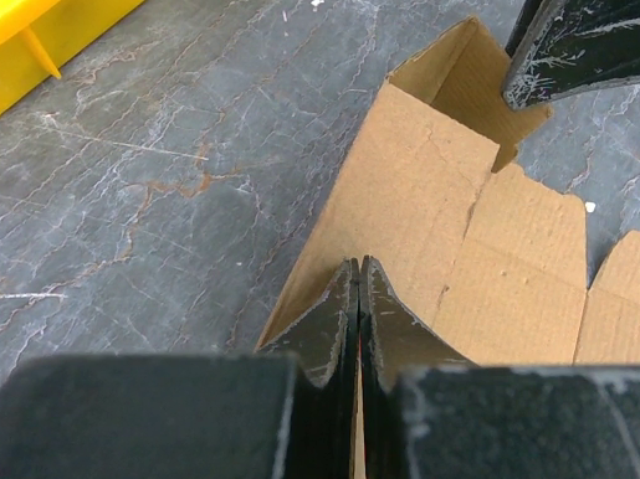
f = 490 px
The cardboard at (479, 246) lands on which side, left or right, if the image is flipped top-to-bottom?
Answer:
right
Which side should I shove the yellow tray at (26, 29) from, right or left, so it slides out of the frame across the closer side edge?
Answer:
right
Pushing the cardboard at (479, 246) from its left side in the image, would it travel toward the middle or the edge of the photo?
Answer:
the edge
